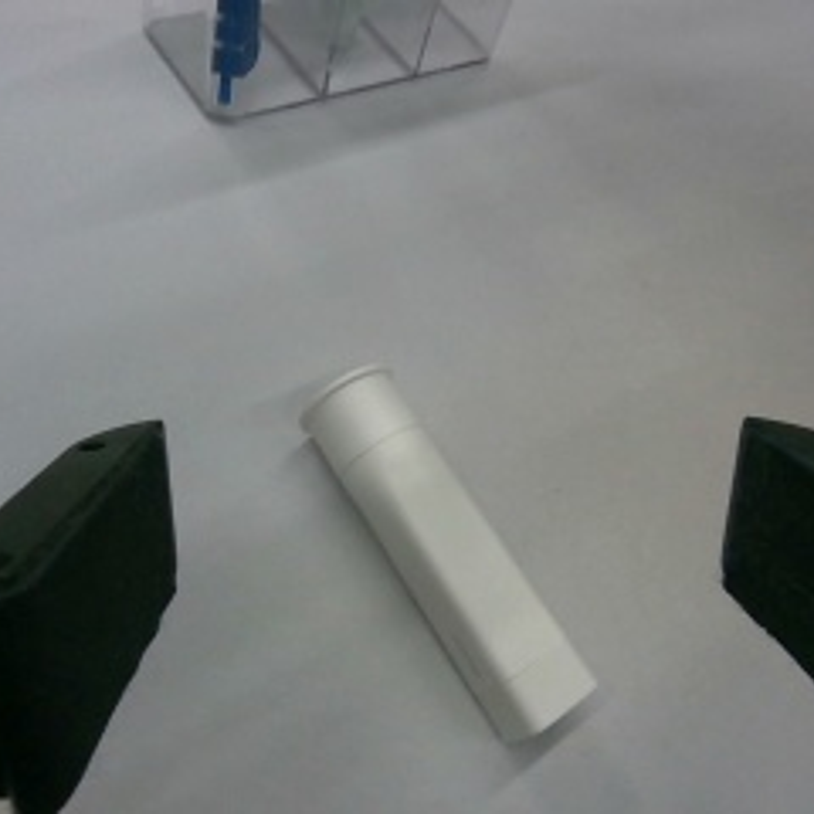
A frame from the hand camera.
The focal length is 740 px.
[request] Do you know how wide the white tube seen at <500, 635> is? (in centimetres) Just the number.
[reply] 2.2
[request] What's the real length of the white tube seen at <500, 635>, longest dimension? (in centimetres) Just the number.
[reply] 8.8
